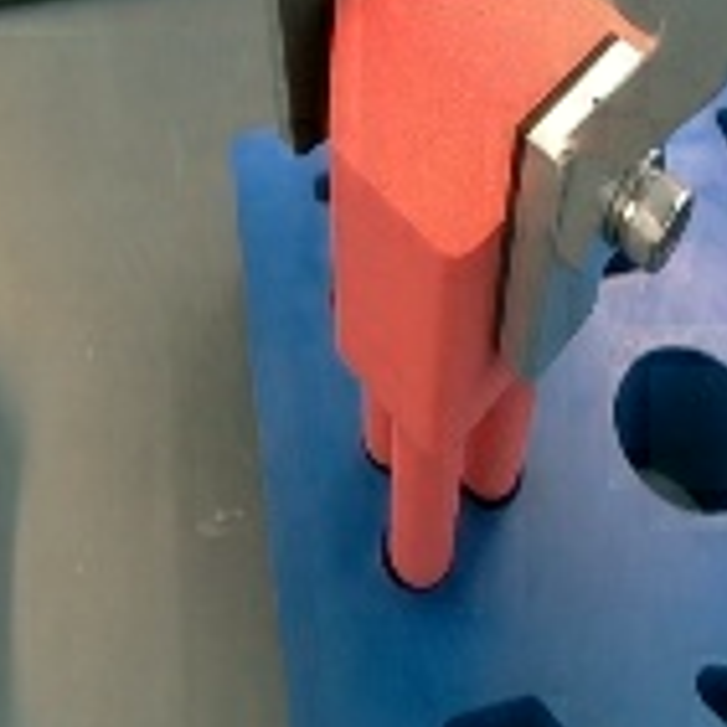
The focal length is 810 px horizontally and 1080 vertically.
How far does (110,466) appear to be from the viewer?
28.3cm

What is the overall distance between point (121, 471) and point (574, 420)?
0.510 feet

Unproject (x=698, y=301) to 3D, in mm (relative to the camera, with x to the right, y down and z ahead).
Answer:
(103, -14, 244)

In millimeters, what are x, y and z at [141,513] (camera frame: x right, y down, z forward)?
(-75, 38, 274)

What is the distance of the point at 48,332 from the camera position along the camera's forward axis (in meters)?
0.313

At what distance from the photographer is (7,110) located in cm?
37.6

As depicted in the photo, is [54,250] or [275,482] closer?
[275,482]

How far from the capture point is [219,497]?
276 mm

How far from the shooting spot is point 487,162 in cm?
12.5

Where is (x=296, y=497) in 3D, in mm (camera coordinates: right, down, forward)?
(-18, 27, 215)

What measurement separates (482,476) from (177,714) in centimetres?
10.9

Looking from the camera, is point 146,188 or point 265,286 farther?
point 146,188

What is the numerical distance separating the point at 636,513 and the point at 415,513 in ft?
0.230

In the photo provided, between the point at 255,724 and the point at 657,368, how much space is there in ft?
0.474

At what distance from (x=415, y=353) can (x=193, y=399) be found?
6.74 inches

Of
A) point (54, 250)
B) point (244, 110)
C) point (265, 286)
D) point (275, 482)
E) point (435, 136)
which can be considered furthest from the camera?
point (244, 110)

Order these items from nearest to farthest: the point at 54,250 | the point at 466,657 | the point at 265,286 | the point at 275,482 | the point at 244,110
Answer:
the point at 466,657 < the point at 275,482 < the point at 265,286 < the point at 54,250 < the point at 244,110

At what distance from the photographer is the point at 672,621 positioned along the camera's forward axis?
196 mm

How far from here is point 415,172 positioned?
126 mm

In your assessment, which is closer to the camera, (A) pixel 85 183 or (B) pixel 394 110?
(B) pixel 394 110

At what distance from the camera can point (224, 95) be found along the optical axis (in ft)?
1.234

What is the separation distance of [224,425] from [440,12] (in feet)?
0.576

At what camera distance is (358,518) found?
212mm
